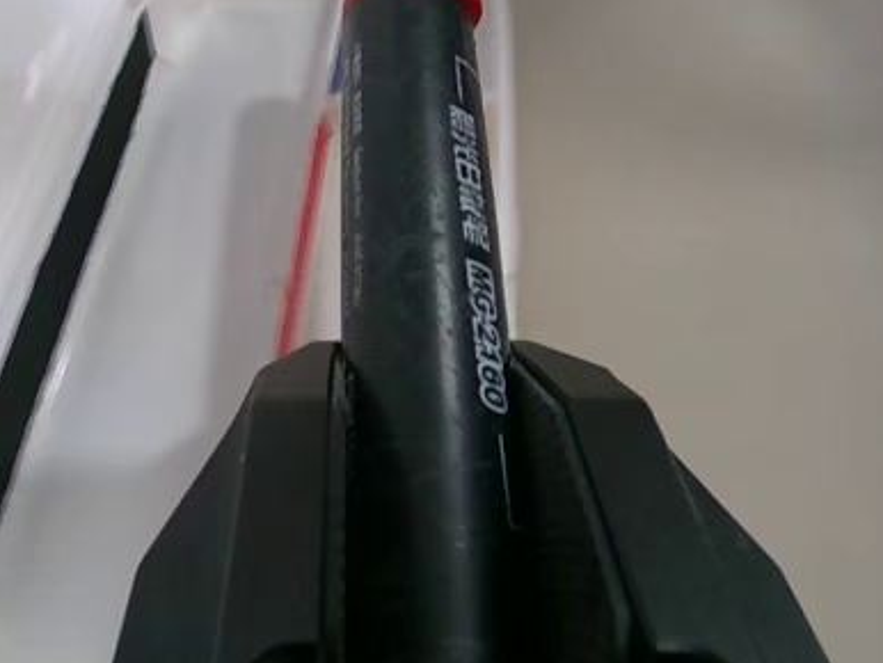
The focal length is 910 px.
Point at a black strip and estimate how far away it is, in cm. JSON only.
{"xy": [35, 339], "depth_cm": 17.8}
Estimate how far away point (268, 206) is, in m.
0.204
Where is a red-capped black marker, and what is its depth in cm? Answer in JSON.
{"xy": [438, 648], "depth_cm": 7.4}
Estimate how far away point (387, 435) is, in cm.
8.6
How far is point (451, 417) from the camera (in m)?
0.086
